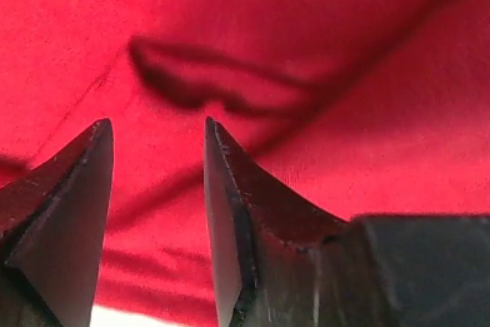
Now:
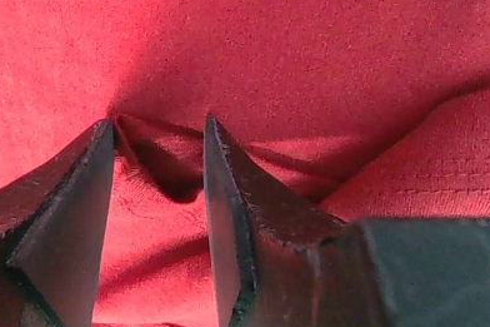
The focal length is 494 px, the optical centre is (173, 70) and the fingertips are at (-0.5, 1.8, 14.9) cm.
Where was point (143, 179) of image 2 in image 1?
[152, 102]
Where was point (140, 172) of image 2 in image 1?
[150, 95]
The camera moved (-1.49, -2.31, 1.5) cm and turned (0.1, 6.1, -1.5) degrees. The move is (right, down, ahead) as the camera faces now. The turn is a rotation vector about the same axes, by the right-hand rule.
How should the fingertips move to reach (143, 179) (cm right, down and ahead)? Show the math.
Match in image 1: (152, 102)
Lens distortion: small
Without the rotation = (152, 102) rotated by (-0.1, -6.1, 1.5) degrees = (98, 102)
Disparity in y = 102 - 179 = -77 px
Pixels from centre = 102 - 70 = 32 px
Depth = (focal length * move down - pixels from centre * move ahead) / disparity = (494 * (-2.31) - 32 * 1.5) / (-77) = (-1141.14 - 48) / (-77) = -1189.14 / (-77) = 15.4 cm
Right of the camera = (x - centre x) * depth / focal length = (143 - 173) * 15.4 / 494 = -0.9 cm
Down from the camera = (y - centre y) * depth / focal length = (179 - 70) * 15.4 / 494 = 3.4 cm
From the fingertips = (right, down, depth) - fingertips = (-0.9, 3.4, 15.4) - (-0.5, 1.8, 14.9) = (-0.4, 1.6, 0.5) cm
Between the fingers? maybe
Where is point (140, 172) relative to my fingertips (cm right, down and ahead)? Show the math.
Match in image 1: (150, 95)
Lens distortion: small
Without the rotation = (150, 95) rotated by (-0.1, -6.1, 1.5) degrees = (96, 95)
Disparity in y = 95 - 172 = -77 px
Pixels from centre = 95 - 70 = 25 px
Depth = (focal length * move down - pixels from centre * move ahead) / disparity = (494 * (-2.31) - 25 * 1.5) / (-77) = (-1141.14 - 37.5) / (-77) = -1178.64 / (-77) = 15.3 cm
Right of the camera = (x - centre x) * depth / focal length = (140 - 173) * 15.3 / 494 = -1.0 cm
Down from the camera = (y - centre y) * depth / focal length = (172 - 70) * 15.3 / 494 = 3.2 cm
From the fingertips = (right, down, depth) - fingertips = (-1.0, 3.2, 15.3) - (-0.5, 1.8, 14.9) = (-0.5, 1.4, 0.4) cm
Between the fingers? maybe
